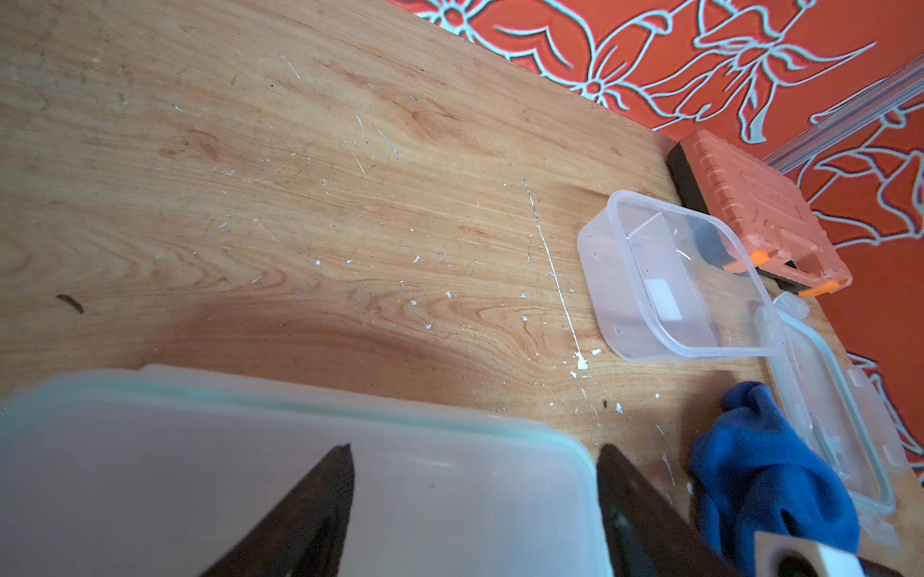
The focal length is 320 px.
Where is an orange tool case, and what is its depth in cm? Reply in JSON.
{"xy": [729, 187], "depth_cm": 41.0}
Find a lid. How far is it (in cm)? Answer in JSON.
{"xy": [149, 461], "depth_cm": 13.4}
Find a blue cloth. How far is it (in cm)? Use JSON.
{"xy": [768, 487], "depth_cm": 21.9}
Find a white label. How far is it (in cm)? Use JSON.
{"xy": [659, 289], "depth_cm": 34.6}
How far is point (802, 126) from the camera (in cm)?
60.1
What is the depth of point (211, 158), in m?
0.196
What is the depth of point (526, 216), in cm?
30.0
